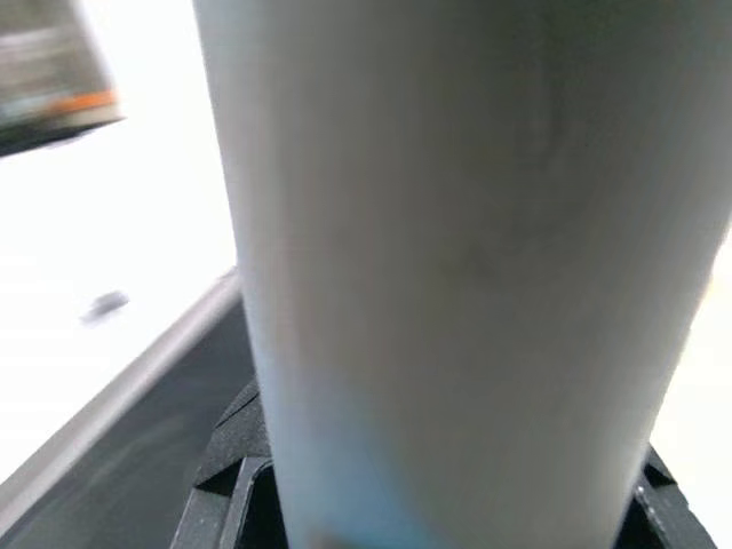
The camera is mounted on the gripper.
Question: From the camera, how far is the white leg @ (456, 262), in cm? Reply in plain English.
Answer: Maybe 4.4 centimeters.

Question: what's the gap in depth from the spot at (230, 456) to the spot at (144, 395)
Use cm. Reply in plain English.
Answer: 31.6 centimeters more distance.

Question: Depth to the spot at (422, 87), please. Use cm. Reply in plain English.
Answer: I'd estimate 3.8 centimeters.

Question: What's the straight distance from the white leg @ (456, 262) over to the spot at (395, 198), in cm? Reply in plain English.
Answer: I'd say 0.8 centimeters.

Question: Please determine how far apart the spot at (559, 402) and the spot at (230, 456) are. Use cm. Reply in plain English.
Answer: Roughly 4.7 centimeters.

